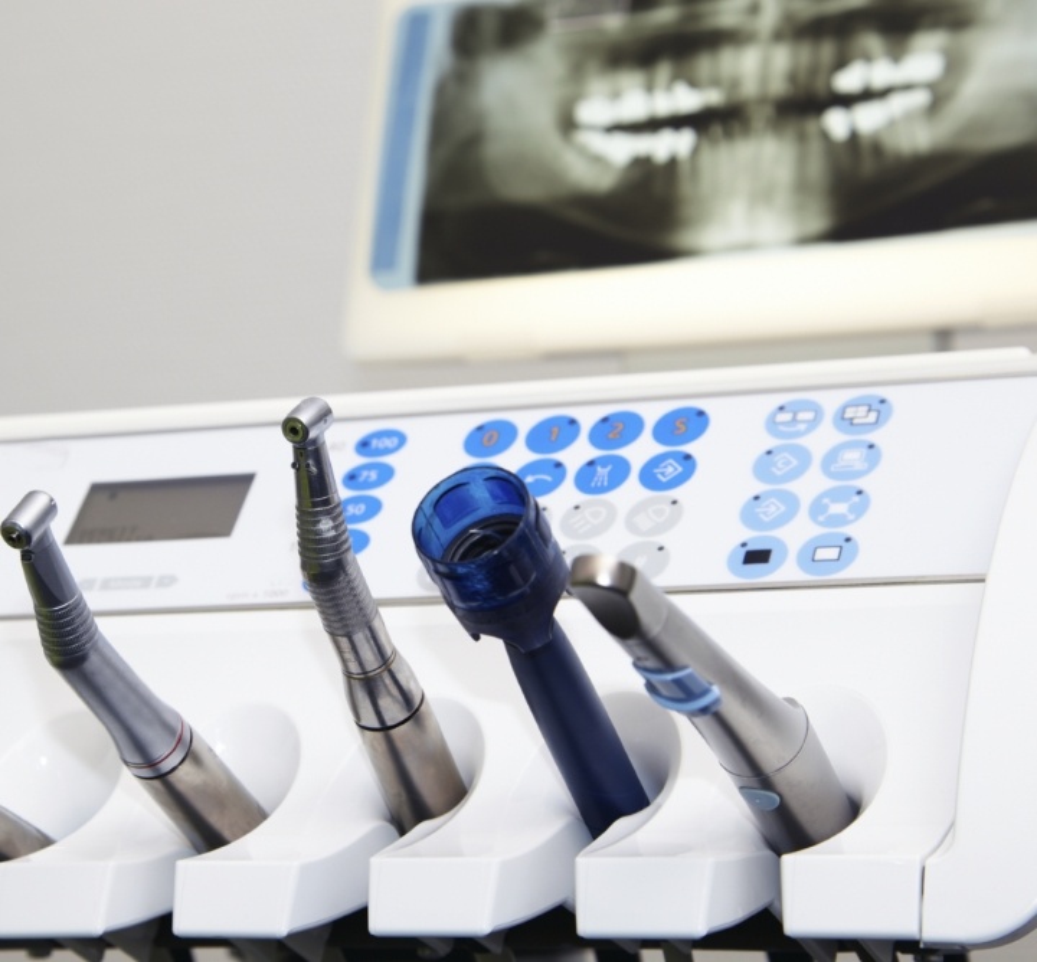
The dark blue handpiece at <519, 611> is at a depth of 57.5 centimeters.
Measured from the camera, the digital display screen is 79.7 centimeters away.
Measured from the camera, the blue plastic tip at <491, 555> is 55.8 centimeters away.
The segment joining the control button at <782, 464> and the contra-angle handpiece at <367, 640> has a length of 18.0 centimeters.
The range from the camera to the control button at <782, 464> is 72.4 centimeters.
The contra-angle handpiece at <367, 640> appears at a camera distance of 62.1 centimeters.
